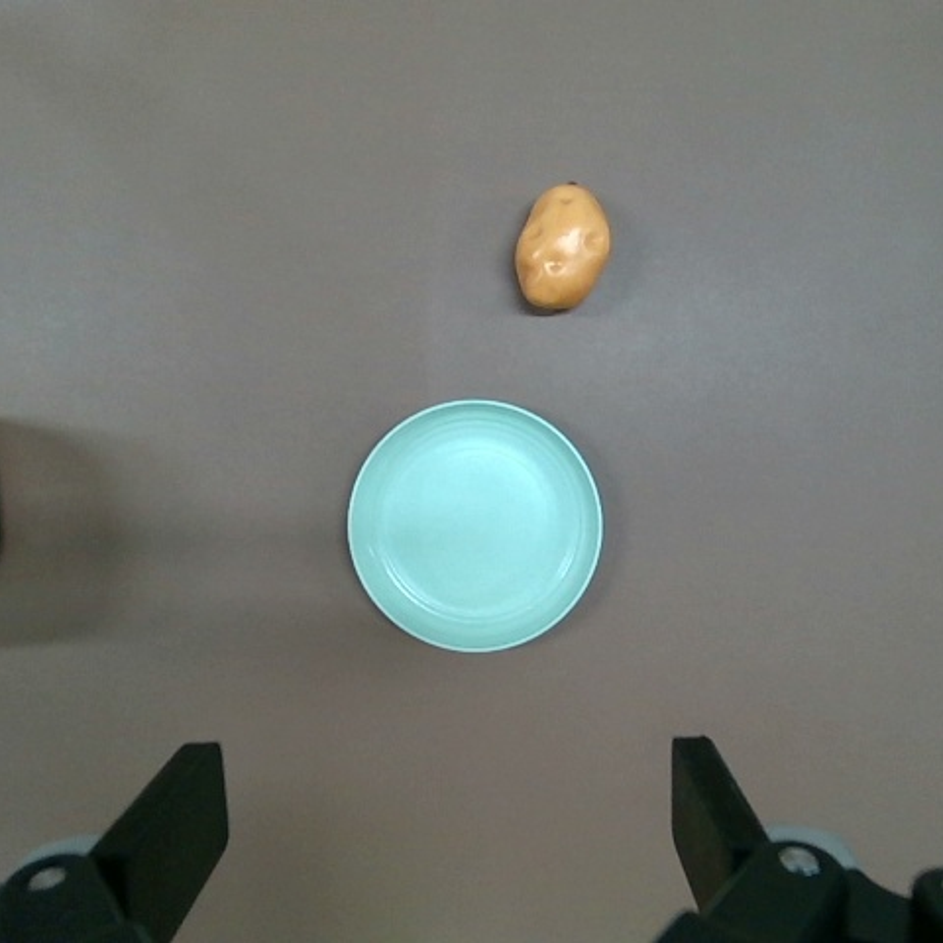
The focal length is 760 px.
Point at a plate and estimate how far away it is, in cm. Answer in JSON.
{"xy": [478, 523], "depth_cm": 60.6}
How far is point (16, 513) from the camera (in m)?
0.617
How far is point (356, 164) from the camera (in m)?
0.593
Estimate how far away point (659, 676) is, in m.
0.621
